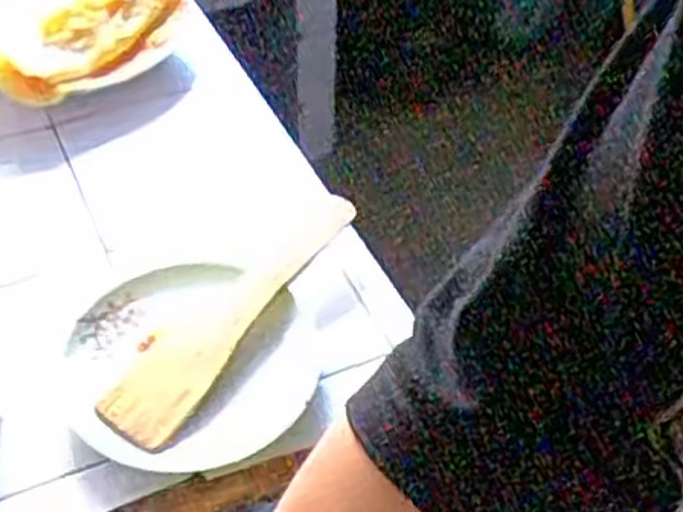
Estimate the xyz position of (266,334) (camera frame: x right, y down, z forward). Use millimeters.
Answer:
(-45, 47, 553)

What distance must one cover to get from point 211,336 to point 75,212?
0.245 metres

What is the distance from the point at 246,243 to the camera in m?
0.904

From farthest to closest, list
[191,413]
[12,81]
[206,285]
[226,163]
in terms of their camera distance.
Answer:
1. [226,163]
2. [12,81]
3. [206,285]
4. [191,413]

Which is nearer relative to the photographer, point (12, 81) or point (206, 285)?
point (206, 285)

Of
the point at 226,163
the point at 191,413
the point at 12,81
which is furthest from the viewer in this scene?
the point at 226,163

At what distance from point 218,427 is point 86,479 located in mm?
76

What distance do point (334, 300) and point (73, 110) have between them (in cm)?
28.1

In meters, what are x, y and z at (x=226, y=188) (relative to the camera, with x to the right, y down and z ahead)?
(-0.107, -0.063, 0.863)

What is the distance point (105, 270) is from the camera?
2.600 feet

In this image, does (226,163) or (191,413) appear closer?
(191,413)

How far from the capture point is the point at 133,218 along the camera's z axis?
2.604ft

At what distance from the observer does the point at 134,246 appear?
2.648 feet

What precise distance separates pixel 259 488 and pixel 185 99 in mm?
394

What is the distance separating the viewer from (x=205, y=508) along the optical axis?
48.4 cm

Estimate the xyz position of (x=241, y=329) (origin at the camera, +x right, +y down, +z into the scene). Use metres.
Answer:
(-0.060, 0.044, 0.554)

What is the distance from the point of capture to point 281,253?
91.8 centimetres

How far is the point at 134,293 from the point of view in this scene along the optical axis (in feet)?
1.883

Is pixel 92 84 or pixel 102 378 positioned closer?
pixel 102 378

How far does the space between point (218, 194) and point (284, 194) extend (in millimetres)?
79

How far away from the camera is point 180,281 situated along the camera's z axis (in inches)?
23.23

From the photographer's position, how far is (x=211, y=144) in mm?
830

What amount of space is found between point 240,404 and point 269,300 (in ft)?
0.236
